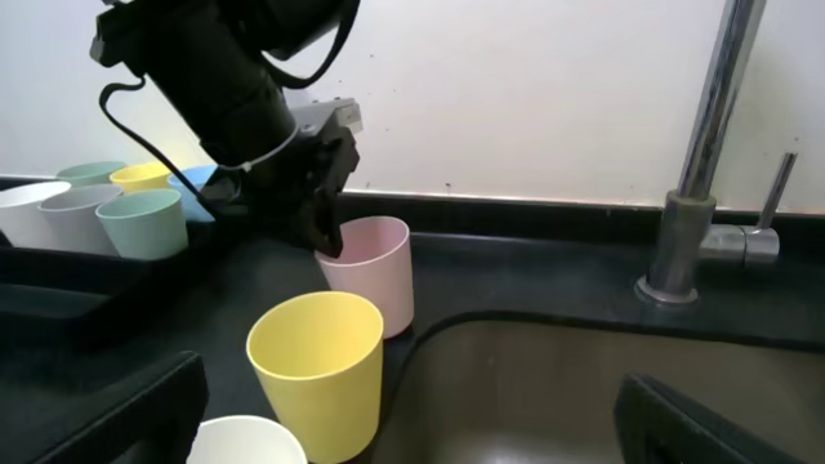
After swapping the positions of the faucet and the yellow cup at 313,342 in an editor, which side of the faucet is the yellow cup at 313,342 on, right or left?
right

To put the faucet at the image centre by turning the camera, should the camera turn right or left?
right

